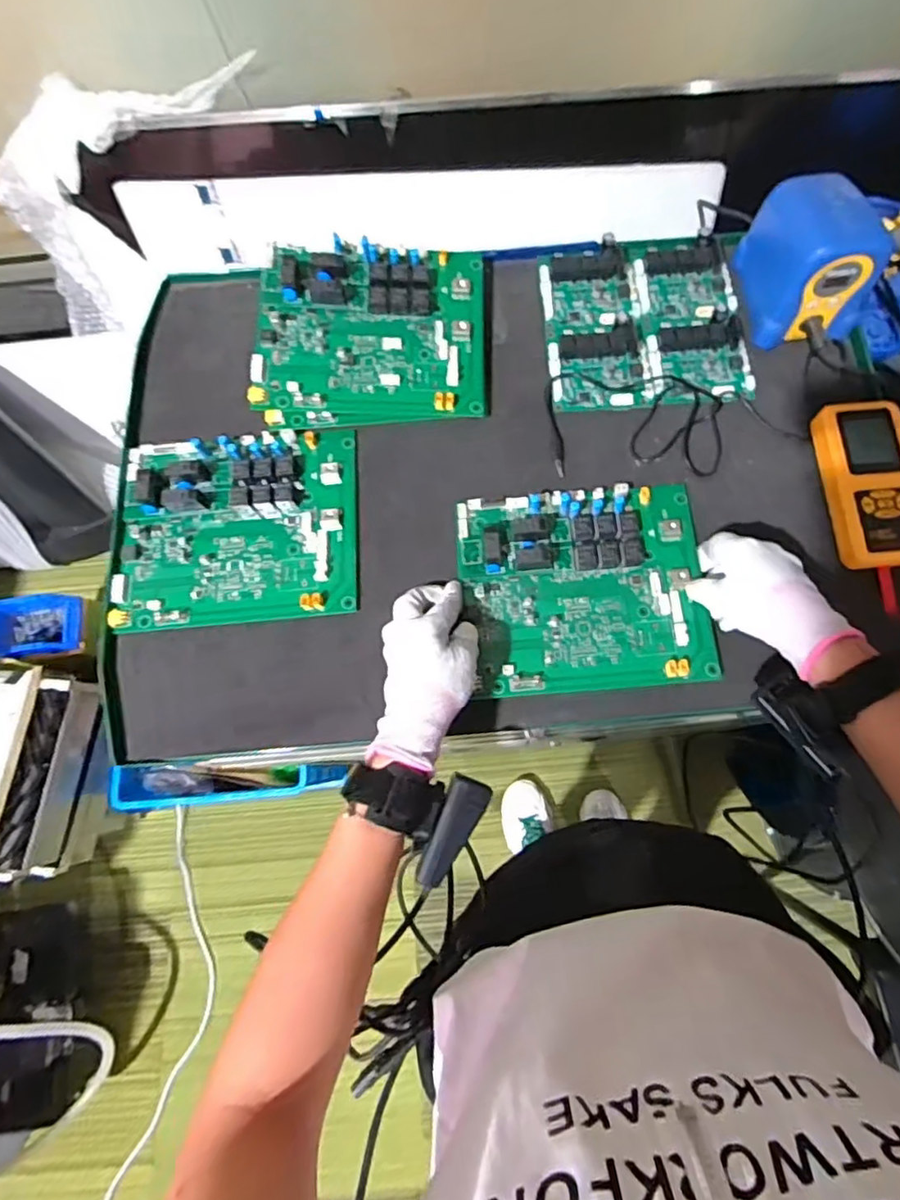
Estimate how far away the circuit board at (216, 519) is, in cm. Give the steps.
Edges: (116, 532), (357, 532)
Physical size ≈ 20.9 cm
Size in pixels = 357 - 116 = 241 px
Focal length ≈ 610 px
Depth = focal length * physical size / size in pixels = 610 * 20.9 / 241 = 52.9 cm
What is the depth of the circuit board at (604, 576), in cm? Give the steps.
Edges: (457, 575), (697, 575)
Physical size ≈ 19.7 cm
Size in pixels = 697 - 457 = 240 px
Depth = focal length * physical size / size in pixels = 610 * 19.7 / 240 = 50.1 cm
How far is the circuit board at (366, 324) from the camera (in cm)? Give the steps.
Edges: (255, 334), (486, 334)
Physical size ≈ 21.4 cm
Size in pixels = 486 - 255 = 231 px
Depth = focal length * physical size / size in pixels = 610 * 21.4 / 231 = 56.5 cm
